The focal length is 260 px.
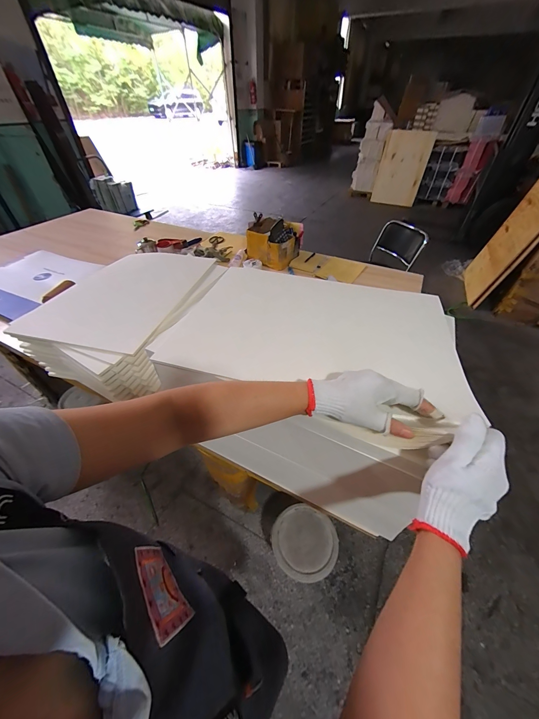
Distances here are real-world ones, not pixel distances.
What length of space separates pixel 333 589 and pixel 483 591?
24.45 inches

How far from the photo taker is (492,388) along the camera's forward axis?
1808 mm

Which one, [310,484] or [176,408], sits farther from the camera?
[310,484]

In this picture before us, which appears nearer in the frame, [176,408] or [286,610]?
[176,408]

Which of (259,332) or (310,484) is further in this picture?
(259,332)

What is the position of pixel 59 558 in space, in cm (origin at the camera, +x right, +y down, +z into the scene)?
(-15.8, 14.9, 19.6)

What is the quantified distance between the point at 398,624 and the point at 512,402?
2097mm

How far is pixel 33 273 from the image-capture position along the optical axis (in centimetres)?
123.6

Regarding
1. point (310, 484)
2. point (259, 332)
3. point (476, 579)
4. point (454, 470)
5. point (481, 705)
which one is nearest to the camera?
point (454, 470)

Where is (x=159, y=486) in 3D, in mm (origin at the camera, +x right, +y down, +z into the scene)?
(-570, 659, 1349)

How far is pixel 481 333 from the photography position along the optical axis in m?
2.186

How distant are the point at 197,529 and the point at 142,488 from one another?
0.359 metres

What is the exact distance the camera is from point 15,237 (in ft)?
5.167

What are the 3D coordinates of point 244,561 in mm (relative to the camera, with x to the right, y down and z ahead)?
(-112, 890, 1143)

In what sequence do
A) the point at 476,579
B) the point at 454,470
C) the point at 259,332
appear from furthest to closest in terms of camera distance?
the point at 476,579 → the point at 259,332 → the point at 454,470

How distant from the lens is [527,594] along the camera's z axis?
1064mm

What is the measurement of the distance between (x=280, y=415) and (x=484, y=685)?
1.396 meters

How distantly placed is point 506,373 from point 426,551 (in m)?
2.247

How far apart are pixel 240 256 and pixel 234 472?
3.360ft

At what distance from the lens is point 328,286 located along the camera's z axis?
25.52 inches

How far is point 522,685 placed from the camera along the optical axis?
904mm

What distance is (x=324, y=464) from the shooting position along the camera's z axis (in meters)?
0.479

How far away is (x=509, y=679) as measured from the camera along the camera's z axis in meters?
0.911
